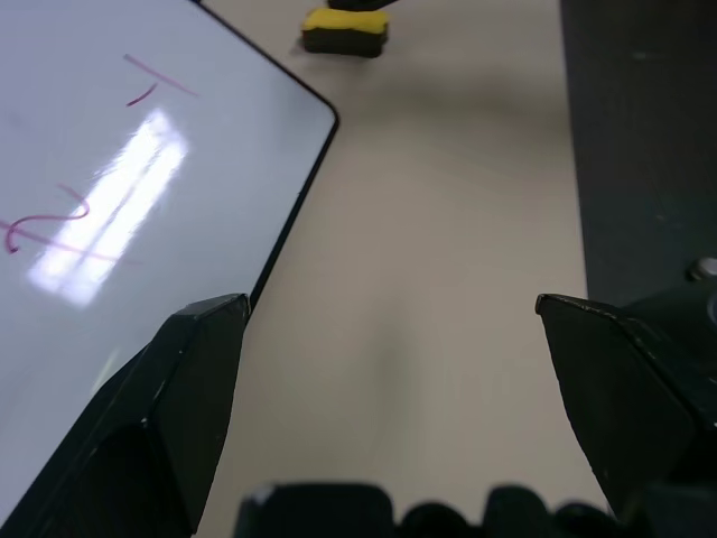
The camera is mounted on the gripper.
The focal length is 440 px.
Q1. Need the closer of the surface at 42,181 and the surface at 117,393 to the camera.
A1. The surface at 117,393, by the look of it.

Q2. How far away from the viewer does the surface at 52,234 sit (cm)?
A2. It's roughly 16.2 cm from the lens.

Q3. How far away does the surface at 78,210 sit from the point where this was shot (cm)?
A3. That's 17.1 cm.

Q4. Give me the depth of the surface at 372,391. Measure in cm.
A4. Close to 19.3 cm.

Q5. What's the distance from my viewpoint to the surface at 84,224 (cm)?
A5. It's 17.0 cm away.

